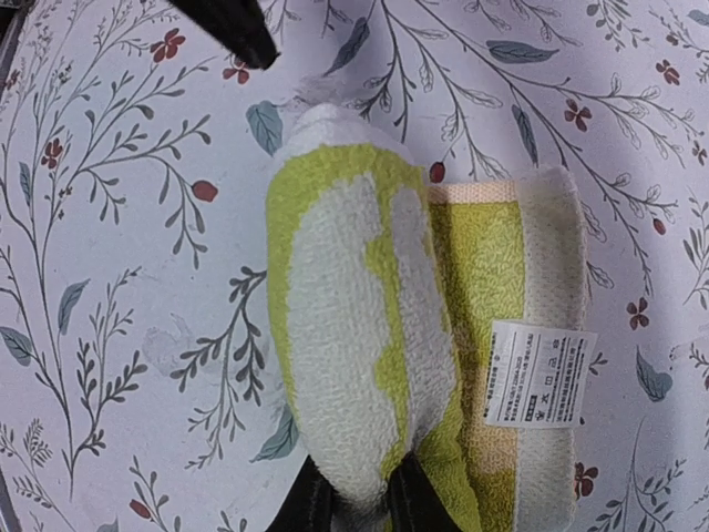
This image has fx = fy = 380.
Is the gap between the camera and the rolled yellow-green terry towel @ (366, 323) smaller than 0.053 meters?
no
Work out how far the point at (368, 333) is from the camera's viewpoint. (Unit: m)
roughly 0.070 meters
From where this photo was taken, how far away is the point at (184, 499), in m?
roughly 0.115 meters
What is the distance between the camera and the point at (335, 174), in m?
roughly 0.072 meters
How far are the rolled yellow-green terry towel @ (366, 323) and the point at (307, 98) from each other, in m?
roughly 0.099 meters
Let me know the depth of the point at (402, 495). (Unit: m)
roughly 0.064 meters
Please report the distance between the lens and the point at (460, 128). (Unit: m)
roughly 0.129 meters
